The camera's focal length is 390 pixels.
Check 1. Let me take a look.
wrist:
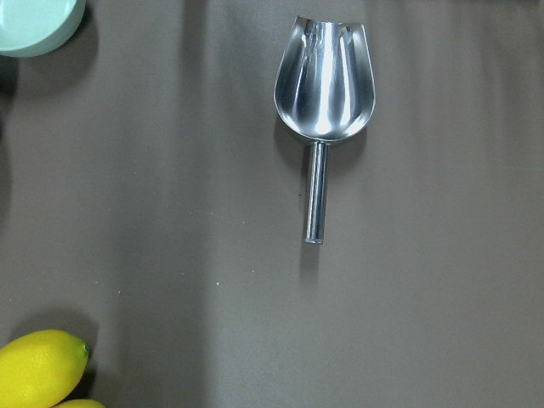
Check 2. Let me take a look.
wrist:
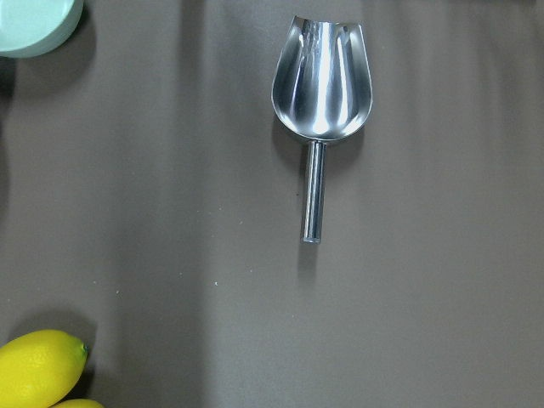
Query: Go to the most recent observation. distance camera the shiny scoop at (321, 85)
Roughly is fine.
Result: About 39 cm.
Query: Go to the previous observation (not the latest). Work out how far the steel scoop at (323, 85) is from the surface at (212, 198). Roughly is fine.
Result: 16 cm
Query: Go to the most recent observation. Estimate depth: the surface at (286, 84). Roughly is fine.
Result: Estimated at 39 cm.
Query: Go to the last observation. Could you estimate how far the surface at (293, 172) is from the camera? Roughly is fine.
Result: I'd say 41 cm.
